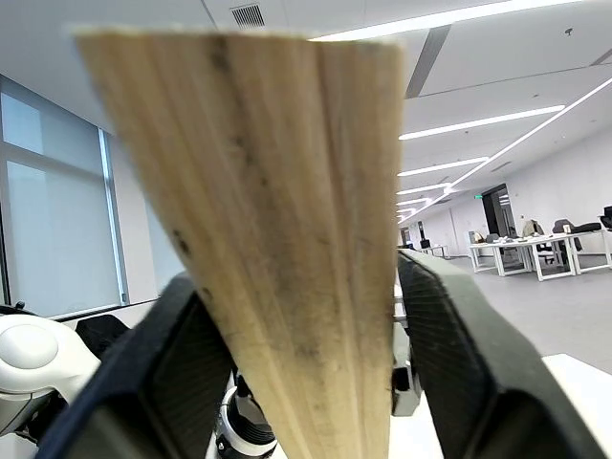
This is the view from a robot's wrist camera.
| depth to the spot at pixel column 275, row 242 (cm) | 6 |
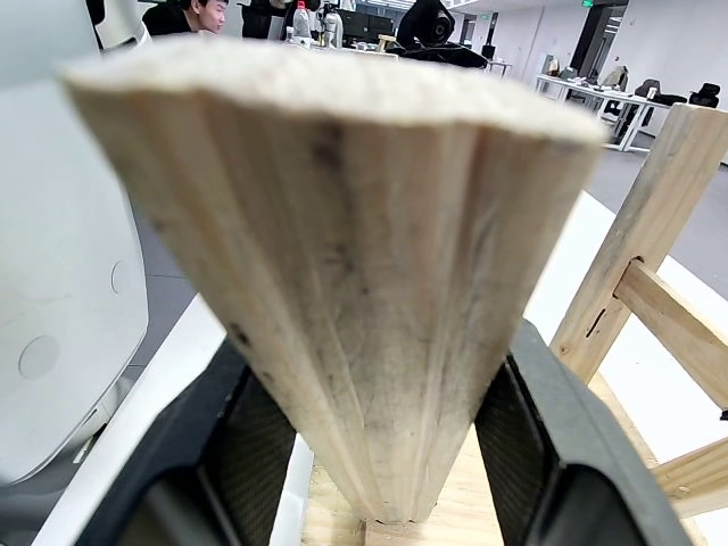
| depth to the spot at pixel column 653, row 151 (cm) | 22 |
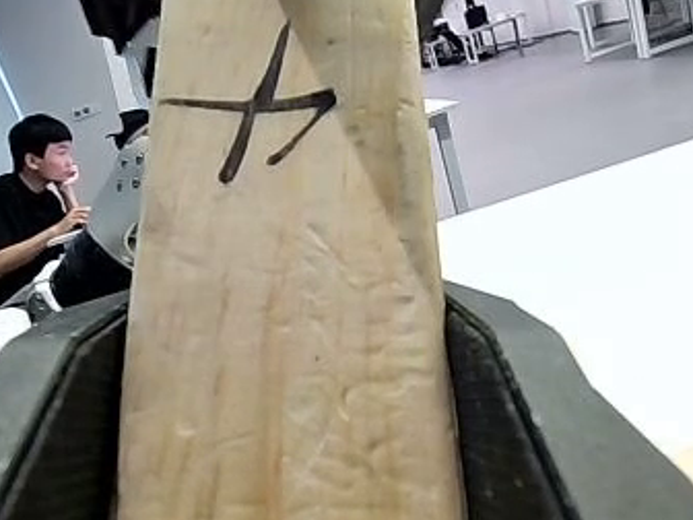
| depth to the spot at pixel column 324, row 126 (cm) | 9 |
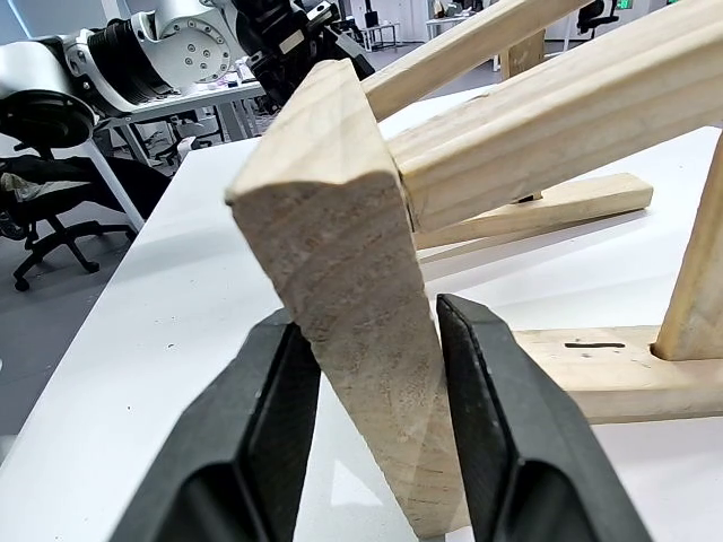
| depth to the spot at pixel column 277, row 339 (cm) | 7 |
